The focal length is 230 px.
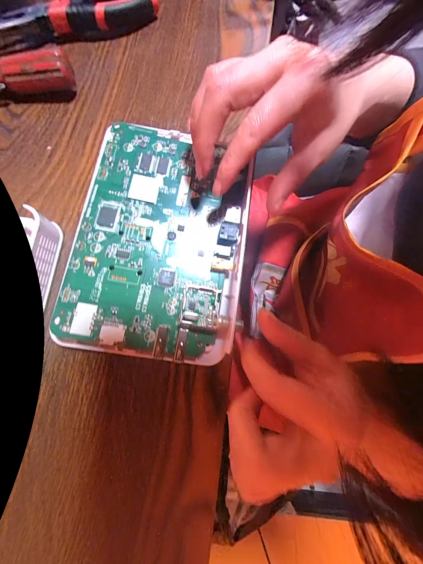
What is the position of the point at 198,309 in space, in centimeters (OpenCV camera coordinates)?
(-0.8, 1.8, 15.3)

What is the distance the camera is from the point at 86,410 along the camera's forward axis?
0.488 ft

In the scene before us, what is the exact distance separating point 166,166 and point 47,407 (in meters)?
0.185

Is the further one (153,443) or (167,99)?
(167,99)

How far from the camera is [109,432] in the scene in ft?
0.479

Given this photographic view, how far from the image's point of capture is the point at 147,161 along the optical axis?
175mm

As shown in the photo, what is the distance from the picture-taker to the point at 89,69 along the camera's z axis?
0.205m

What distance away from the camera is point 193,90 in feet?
0.696

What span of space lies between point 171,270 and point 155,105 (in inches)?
6.09

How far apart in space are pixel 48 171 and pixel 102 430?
0.195m

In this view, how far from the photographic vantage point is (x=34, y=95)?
0.629 feet

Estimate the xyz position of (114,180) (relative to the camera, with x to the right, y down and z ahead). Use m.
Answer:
(-0.071, -0.074, 0.170)

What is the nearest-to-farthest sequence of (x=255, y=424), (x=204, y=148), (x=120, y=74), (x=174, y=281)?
(x=255, y=424), (x=204, y=148), (x=174, y=281), (x=120, y=74)

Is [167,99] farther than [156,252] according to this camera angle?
Yes

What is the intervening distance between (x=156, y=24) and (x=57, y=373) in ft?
1.027

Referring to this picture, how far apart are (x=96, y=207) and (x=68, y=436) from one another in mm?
152

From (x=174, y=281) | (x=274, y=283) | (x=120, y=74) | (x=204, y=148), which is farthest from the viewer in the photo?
(x=274, y=283)

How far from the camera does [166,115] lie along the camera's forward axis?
7.98 inches

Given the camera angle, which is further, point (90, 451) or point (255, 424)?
point (90, 451)

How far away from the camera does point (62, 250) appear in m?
0.170

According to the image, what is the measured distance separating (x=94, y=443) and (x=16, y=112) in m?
0.261

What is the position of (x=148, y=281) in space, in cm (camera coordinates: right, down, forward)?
(-4.3, 0.0, 15.8)

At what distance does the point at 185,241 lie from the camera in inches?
6.59
